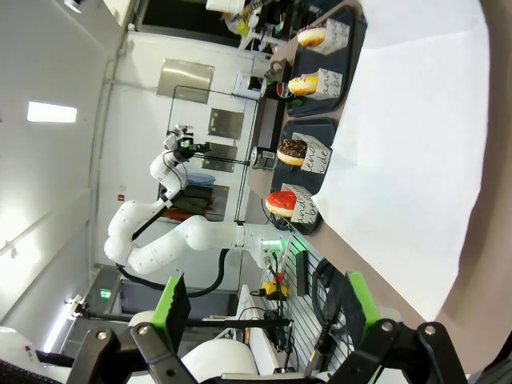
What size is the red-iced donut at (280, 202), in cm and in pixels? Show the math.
True size ≈ 5.4 cm
Edges: (277, 215), (283, 191)
Size in pixels = √((283 - 277)² + (215 - 191)²) = 25 px
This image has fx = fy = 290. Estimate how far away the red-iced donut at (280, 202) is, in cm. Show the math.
Distance from the camera = focal length · true size / size in pixels = 290 · 5.4 / 25 = 62.6 cm
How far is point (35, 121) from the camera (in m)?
2.189
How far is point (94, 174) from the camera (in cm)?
366.9
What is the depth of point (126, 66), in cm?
352.8
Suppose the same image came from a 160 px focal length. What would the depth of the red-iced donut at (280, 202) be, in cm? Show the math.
Distance from the camera = focal length · true size / size in pixels = 160 · 5.4 / 25 = 34.6 cm
